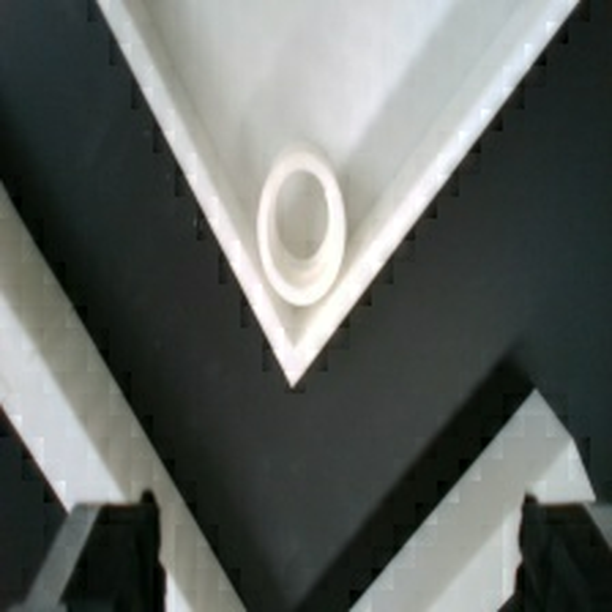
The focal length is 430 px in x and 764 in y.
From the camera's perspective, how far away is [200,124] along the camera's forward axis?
0.565 ft

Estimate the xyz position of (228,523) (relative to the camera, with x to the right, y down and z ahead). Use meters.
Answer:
(-0.040, 0.060, 0.208)

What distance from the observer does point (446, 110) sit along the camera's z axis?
0.175m

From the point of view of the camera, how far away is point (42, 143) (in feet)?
0.569

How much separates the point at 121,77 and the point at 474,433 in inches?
6.94

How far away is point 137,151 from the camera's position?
0.578 ft

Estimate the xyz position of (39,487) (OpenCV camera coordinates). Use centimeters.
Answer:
(-12.9, 5.0, 20.6)

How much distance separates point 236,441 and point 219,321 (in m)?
0.034

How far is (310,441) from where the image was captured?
0.201 m

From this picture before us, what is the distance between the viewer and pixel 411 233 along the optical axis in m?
0.187

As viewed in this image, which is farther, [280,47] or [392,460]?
[392,460]

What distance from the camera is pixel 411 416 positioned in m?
0.201

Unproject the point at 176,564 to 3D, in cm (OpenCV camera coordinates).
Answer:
(-5.7, 6.3, 18.5)

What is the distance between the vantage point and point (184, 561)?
18.9 cm

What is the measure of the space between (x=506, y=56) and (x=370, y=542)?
13.6 centimetres

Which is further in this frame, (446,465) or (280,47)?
(446,465)

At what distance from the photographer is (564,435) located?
0.602 ft

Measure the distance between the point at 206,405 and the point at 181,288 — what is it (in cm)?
3.3

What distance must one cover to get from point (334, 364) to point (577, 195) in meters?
0.114

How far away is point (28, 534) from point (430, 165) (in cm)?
20.9
